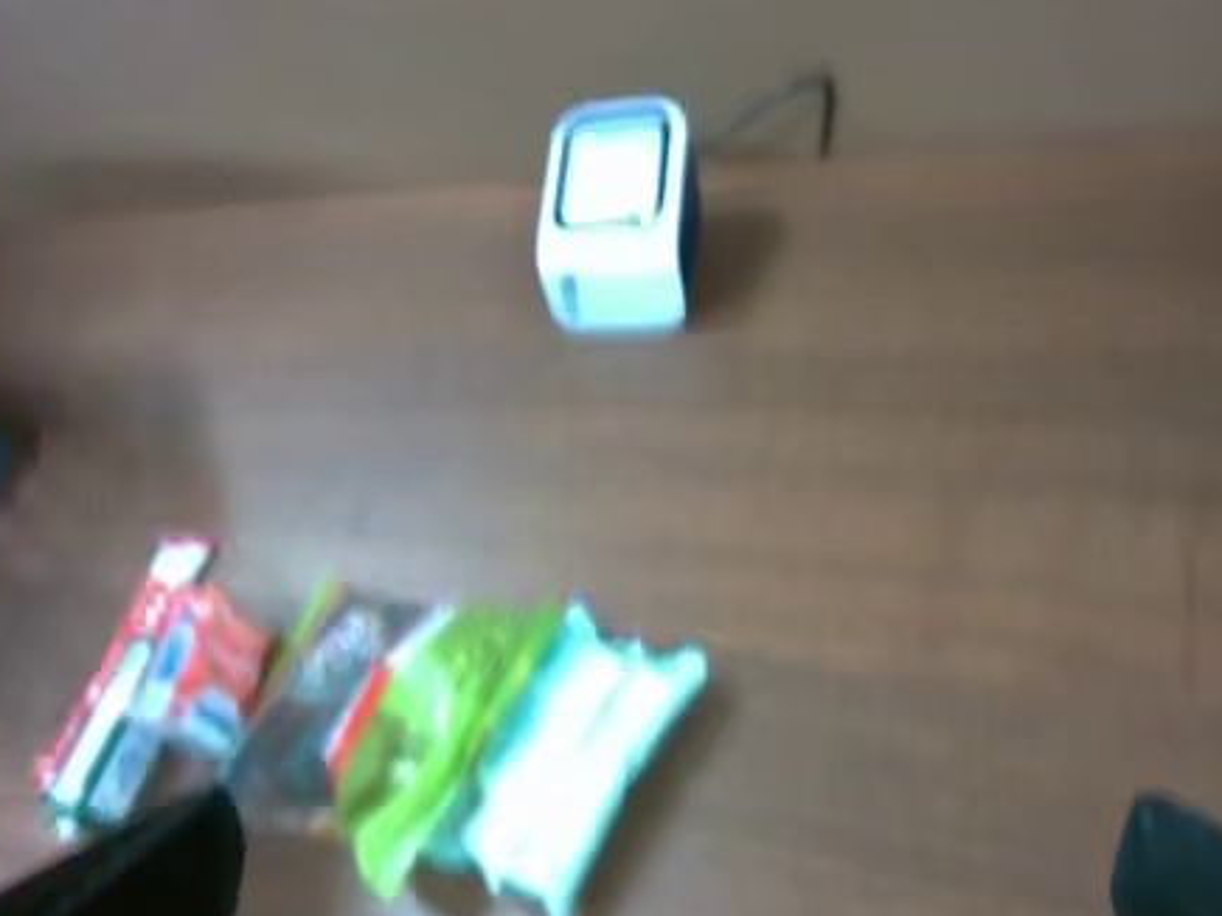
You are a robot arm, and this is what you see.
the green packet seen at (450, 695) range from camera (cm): 41
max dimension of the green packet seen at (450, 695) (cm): 12
